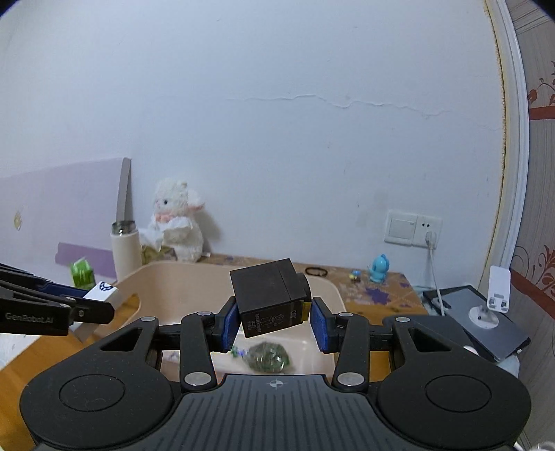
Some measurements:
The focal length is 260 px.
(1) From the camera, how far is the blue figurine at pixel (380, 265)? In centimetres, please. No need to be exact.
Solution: 62 centimetres.
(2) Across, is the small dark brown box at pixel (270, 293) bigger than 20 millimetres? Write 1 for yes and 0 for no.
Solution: 1
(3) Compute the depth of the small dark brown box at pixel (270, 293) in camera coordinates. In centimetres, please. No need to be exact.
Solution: 13 centimetres.
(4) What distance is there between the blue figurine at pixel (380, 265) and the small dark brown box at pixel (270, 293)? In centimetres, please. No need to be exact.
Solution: 56 centimetres.
